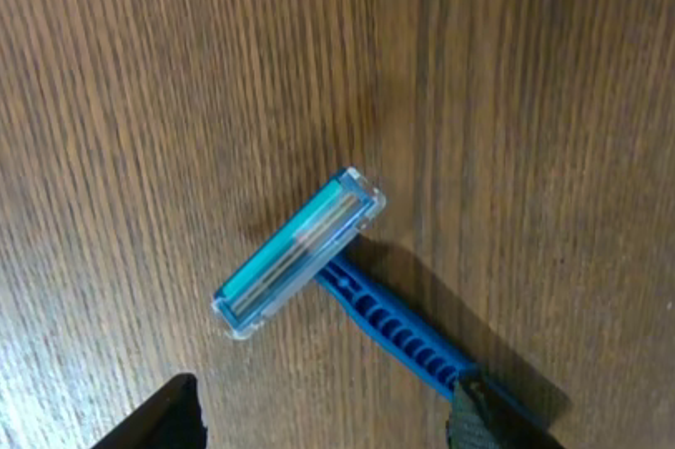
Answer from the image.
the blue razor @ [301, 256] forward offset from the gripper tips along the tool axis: 2.5 cm
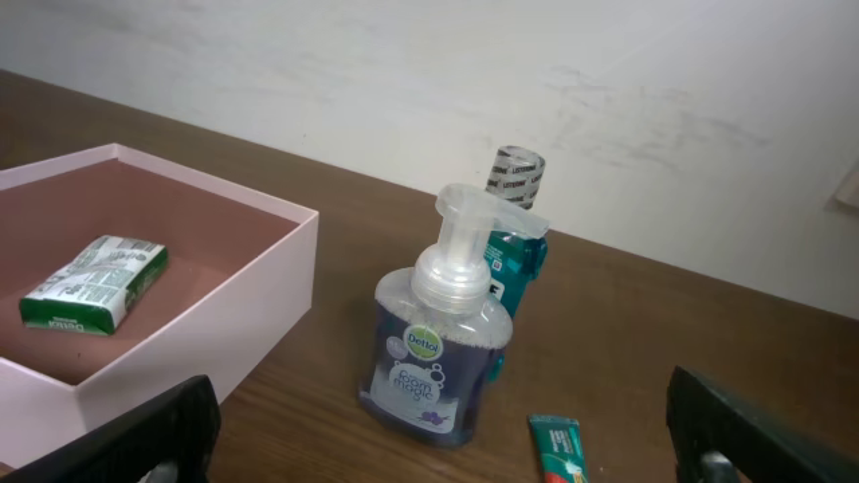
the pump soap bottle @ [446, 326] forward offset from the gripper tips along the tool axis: 12.4 cm
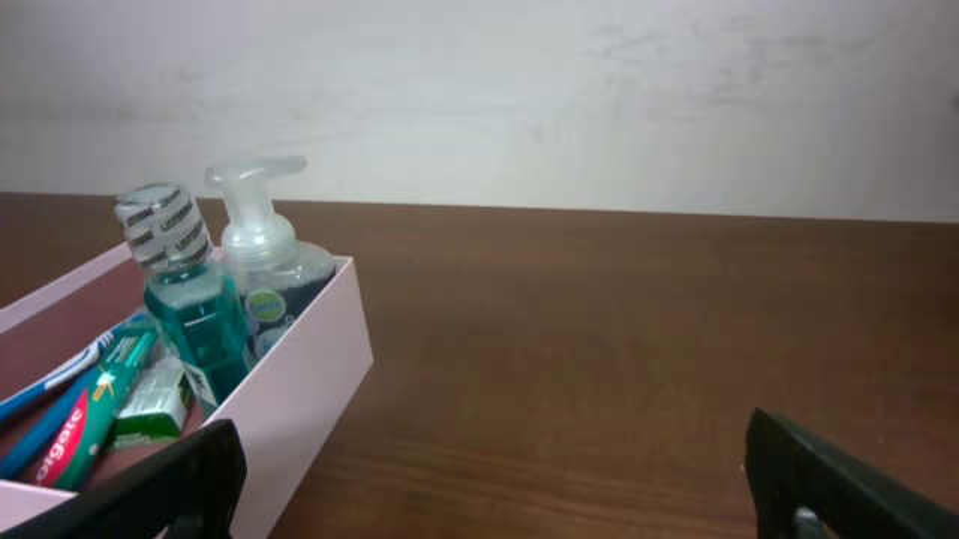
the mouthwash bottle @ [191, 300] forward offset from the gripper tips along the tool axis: 11.8 cm
